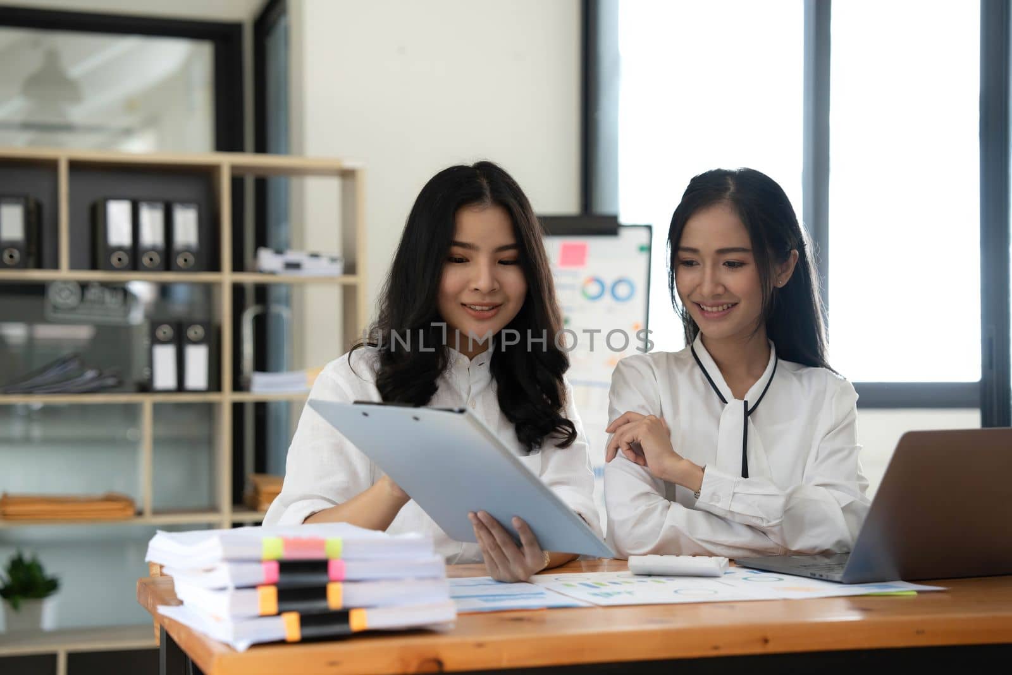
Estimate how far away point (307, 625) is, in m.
1.023
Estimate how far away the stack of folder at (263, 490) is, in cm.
379.5
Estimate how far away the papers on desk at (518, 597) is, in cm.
127.1
